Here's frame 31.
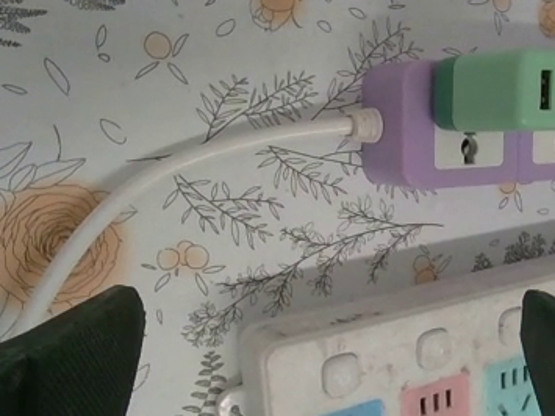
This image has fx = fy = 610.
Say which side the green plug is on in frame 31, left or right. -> Right
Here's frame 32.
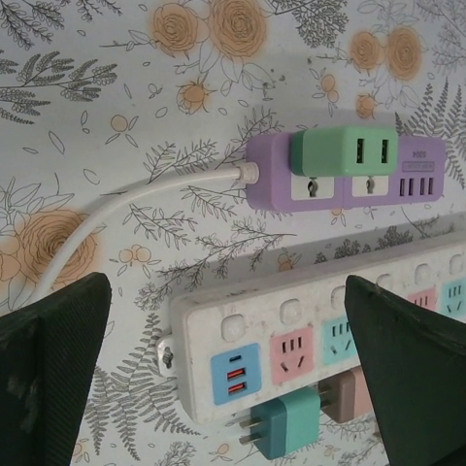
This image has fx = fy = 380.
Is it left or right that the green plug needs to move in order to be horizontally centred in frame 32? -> Left
